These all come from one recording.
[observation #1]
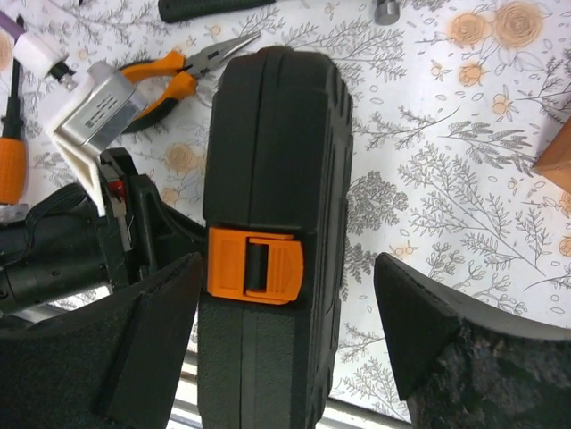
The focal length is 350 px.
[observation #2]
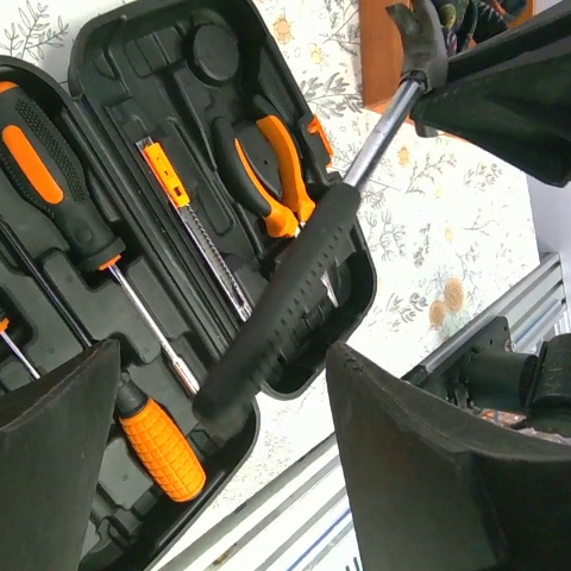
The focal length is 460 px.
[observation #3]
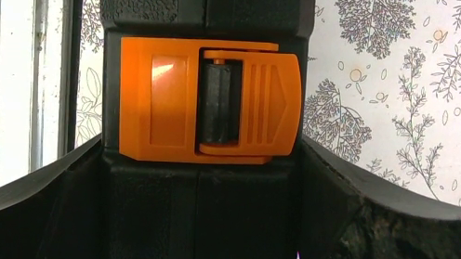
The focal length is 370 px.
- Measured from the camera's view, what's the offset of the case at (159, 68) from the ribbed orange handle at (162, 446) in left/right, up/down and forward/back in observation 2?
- left 1 centimeter, up 22 centimeters, forward 3 centimeters
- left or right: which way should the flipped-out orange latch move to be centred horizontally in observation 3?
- right
